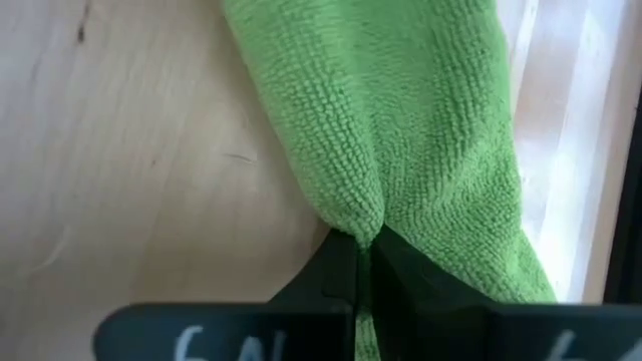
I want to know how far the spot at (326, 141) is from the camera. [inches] 3.4 in
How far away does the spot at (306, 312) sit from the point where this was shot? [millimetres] 36 mm
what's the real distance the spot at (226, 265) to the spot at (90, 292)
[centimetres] 2.9 cm
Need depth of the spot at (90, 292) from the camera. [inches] 2.8 in
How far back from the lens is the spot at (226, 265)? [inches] 3.3 in
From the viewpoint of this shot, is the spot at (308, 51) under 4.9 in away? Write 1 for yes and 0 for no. 1
